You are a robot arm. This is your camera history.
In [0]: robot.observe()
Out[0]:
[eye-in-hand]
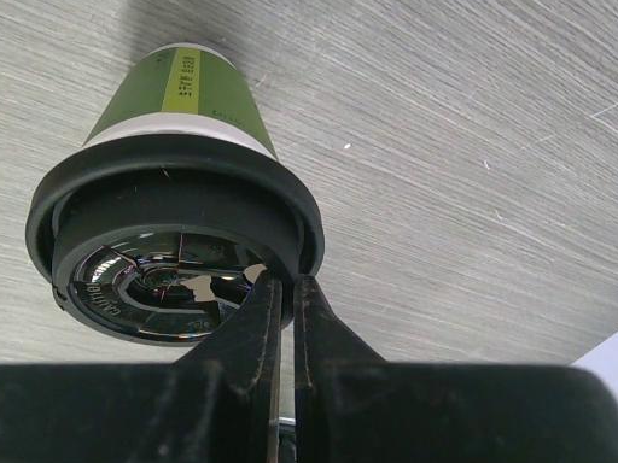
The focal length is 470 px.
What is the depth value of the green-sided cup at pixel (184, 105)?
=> Looks like 0.147 m.
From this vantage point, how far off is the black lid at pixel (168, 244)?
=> Roughly 0.130 m.
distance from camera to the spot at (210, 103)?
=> The spot at (210, 103) sits about 0.155 m away.
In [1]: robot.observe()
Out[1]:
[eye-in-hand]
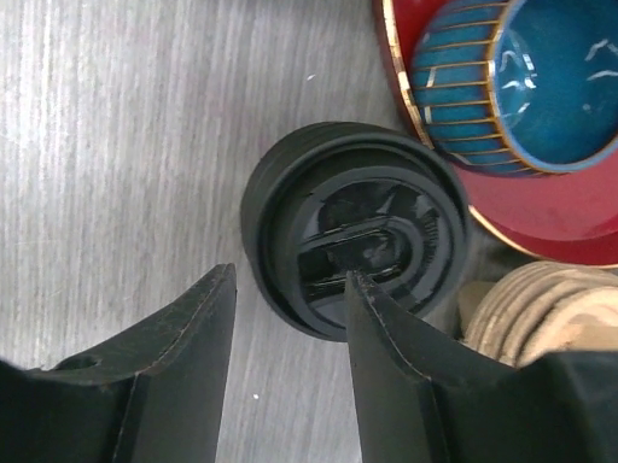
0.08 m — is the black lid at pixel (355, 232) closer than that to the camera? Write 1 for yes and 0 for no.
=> 0
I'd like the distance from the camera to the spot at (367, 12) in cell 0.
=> Close to 0.230 m.
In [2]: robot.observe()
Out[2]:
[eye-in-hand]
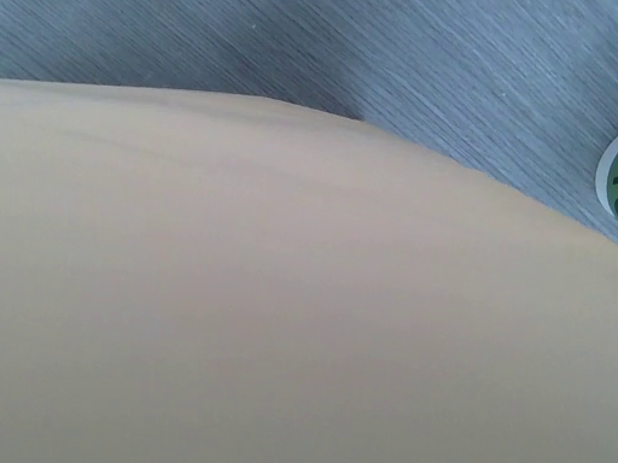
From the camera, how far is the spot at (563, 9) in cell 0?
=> The depth is 0.246 m.
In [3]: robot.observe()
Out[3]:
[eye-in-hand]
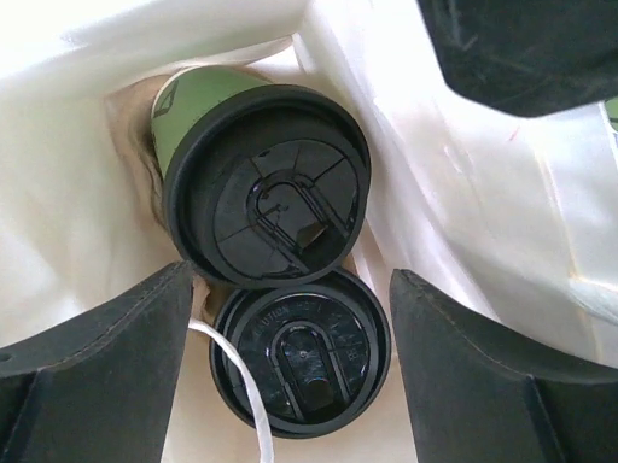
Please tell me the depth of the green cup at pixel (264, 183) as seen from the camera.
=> Around 0.161 m.
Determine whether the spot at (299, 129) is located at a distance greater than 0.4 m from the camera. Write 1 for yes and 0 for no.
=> 0
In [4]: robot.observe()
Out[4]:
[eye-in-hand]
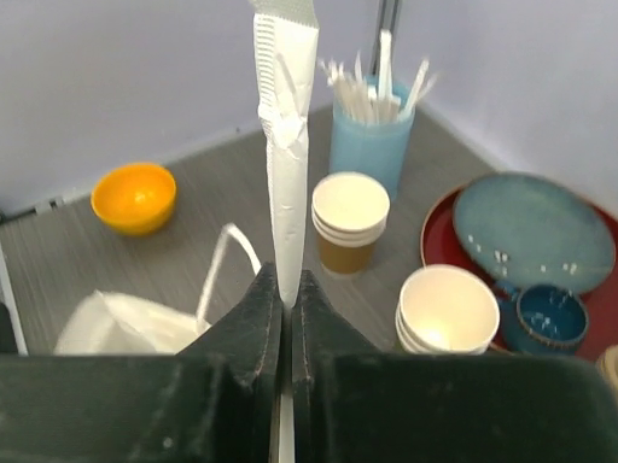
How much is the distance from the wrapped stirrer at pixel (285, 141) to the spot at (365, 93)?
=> About 0.465 m.
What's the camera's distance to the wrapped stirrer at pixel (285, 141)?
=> The wrapped stirrer at pixel (285, 141) sits about 0.090 m away.
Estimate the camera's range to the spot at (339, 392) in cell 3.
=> About 0.187 m from the camera.
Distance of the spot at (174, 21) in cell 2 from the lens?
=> Roughly 0.239 m.
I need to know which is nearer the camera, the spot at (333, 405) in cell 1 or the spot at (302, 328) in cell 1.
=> Pretty sure it's the spot at (302, 328) in cell 1.
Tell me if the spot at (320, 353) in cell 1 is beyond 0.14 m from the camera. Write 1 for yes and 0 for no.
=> 1
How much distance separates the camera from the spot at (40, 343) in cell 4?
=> I'd estimate 0.547 m.
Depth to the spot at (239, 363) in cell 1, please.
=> The spot at (239, 363) in cell 1 sits about 0.227 m away.
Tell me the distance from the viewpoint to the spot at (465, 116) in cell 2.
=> It's 0.264 m away.
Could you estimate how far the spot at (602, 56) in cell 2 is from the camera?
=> About 0.257 m.
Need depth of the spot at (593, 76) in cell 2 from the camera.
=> About 0.260 m.
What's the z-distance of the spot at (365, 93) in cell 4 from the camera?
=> Around 0.528 m.
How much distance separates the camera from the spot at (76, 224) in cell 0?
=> It's 0.122 m away.
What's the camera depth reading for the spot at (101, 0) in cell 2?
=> Its depth is about 0.234 m.
